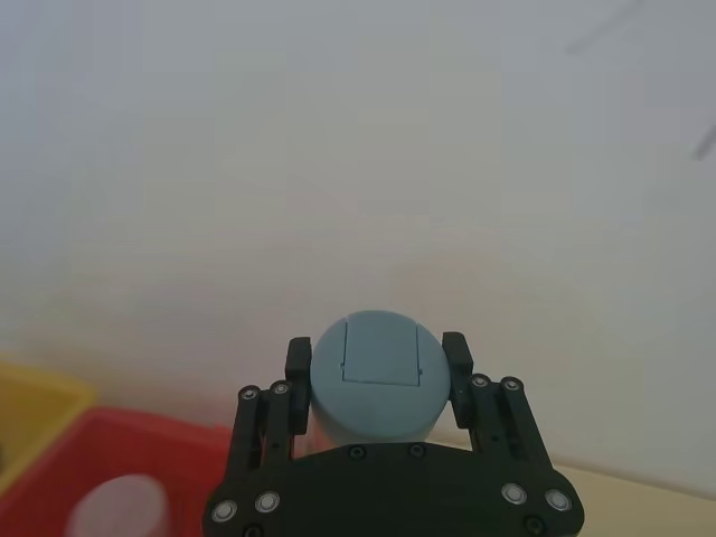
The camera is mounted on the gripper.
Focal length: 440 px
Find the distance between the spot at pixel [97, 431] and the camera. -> 32 cm
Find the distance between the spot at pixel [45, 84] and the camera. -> 26 cm
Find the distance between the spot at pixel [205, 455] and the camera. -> 31 cm
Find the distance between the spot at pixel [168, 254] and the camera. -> 30 cm
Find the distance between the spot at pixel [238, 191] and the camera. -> 25 cm
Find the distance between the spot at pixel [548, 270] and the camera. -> 23 cm
